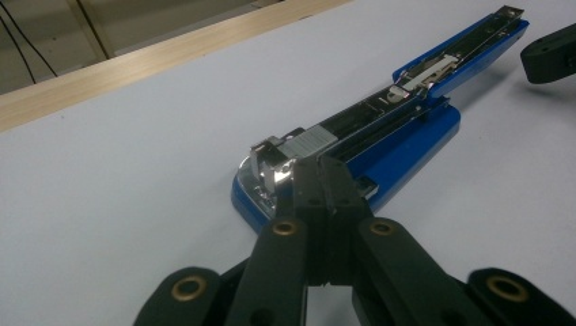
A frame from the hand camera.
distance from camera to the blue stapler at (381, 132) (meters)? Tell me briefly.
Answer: From where the picture was taken, the blue stapler at (381, 132) is about 0.140 m away.
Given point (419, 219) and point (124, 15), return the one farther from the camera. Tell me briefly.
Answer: Comparing how far point (419, 219) and point (124, 15) are from the camera, the farther is point (124, 15).
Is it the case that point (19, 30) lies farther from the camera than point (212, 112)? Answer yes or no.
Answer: yes
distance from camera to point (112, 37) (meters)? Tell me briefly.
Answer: The estimated depth of point (112, 37) from the camera is 1.145 m.
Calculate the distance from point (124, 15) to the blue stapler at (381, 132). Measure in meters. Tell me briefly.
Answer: The Euclidean distance from point (124, 15) to the blue stapler at (381, 132) measures 1.325 m.
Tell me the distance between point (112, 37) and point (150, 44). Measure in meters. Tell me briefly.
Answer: The direct distance between point (112, 37) and point (150, 44) works out to 0.146 m.
